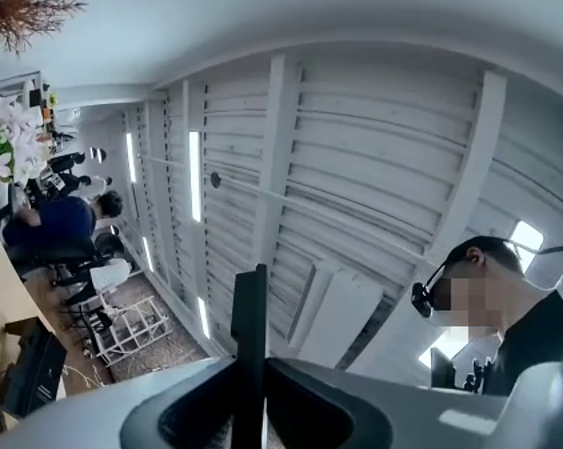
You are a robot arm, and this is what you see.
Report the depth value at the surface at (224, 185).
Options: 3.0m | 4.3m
3.0m
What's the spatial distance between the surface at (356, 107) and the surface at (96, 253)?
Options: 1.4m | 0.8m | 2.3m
2.3m
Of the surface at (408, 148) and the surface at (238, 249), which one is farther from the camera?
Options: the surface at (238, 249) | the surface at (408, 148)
the surface at (238, 249)
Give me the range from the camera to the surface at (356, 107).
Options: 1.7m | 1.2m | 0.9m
1.7m
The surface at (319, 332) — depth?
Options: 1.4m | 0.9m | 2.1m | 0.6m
2.1m
